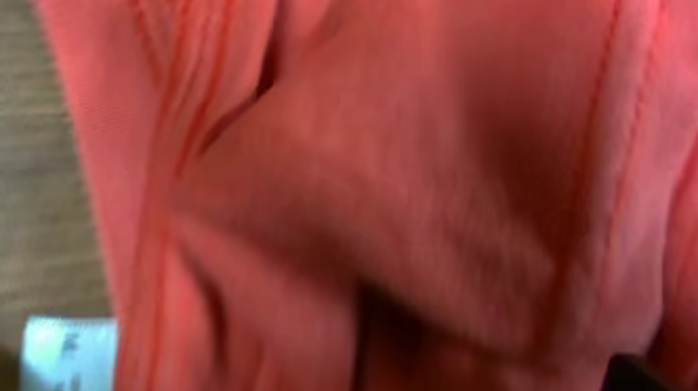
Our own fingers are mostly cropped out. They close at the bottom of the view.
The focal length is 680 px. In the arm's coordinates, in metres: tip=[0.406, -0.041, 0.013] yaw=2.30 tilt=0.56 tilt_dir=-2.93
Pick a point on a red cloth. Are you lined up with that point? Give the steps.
Red cloth: pixel (467, 165)
Where the gripper would land: (247, 365)
Gap right in the picture ≈ 0.027 m
Gap up in the picture ≈ 0.031 m
Picture right, in the arm's axes = (cos(yaw), sin(yaw)) = (cos(2.30), sin(2.30)) = (-0.666, 0.746)
Picture up, in the arm's axes = (-sin(yaw), cos(yaw)) = (-0.746, -0.666)
Move = gap right × picture right + gap up × picture up = 0.027 × (-0.666, 0.746) + 0.031 × (-0.746, -0.666) = (-0.041, -0.001) m
Target = tip + move = (0.406, -0.041) + (-0.041, -0.001) = (0.365, -0.042) m
Length of the move = √((-0.041)² + (-0.001)²) = 0.041 m
Lined up (within 0.02 m)? 0.041 ≥ 0.02, so no
